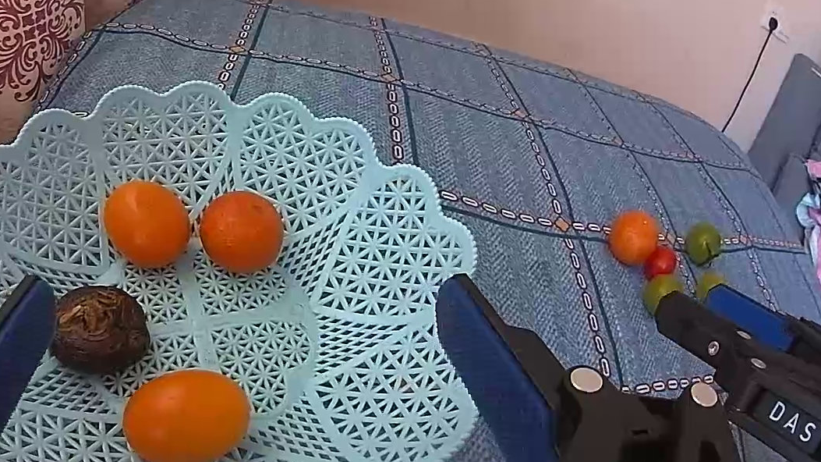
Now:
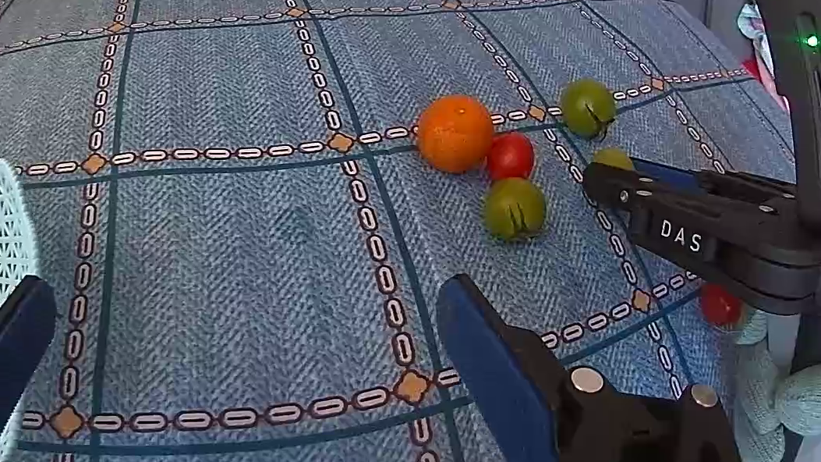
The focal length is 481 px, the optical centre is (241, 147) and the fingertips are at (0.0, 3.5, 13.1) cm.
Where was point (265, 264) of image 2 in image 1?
[527, 295]
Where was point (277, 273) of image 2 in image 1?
[535, 303]
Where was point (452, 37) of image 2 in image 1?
[622, 167]
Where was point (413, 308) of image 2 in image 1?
[608, 344]
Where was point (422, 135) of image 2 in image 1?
[615, 233]
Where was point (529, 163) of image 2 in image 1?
[672, 269]
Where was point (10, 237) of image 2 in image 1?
[392, 228]
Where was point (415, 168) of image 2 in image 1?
[605, 255]
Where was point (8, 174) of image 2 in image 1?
[411, 178]
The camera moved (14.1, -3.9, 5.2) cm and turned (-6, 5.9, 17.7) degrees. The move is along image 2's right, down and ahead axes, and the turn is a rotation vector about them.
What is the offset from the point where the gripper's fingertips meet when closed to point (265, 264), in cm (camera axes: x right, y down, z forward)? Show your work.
Same point in image 1: (527, 295)
Lens distortion: too large to triangulate
Depth ~ 19.6 cm
Right of the camera = (x - centre x) * depth / focal length = (265 - 241) * 19.6 / 481 = 1.0 cm
Down from the camera = (y - centre y) * depth / focal length = (264 - 147) * 19.6 / 481 = 4.8 cm
Offset = (right, down, depth) - fingertips = (1.0, 4.8, 19.6) - (0.0, 3.5, 13.1) = (1.0, 1.3, 6.5) cm
Between the fingers? no
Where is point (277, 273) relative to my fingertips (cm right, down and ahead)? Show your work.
Same point in image 1: (535, 303)
Lens distortion: too large to triangulate
Depth ~ 19.2 cm
Right of the camera ~ 1.5 cm
Down from the camera ~ 5.2 cm
Offset = (right, down, depth) - fingertips = (1.5, 5.2, 19.2) - (0.0, 3.5, 13.1) = (1.5, 1.7, 6.1) cm
Between the fingers? no
